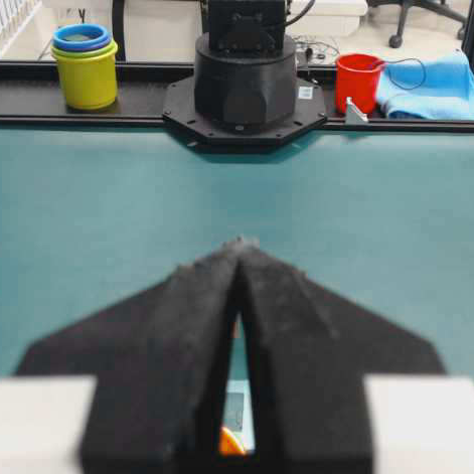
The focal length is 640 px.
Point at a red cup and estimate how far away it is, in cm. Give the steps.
Pixel: (357, 80)
Edges: (336, 82), (378, 85)
Size in the image = √((378 − 336)² + (85 − 82)²) = 42 px
True size ≈ 5.7 cm
Depth = focal length × true size ÷ size in the image = 640 × 5.7 ÷ 42 = 86.9 cm
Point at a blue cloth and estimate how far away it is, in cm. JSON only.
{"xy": [435, 86], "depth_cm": 95.9}
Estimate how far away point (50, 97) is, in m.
0.952
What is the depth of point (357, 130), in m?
0.887
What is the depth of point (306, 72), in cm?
99.7
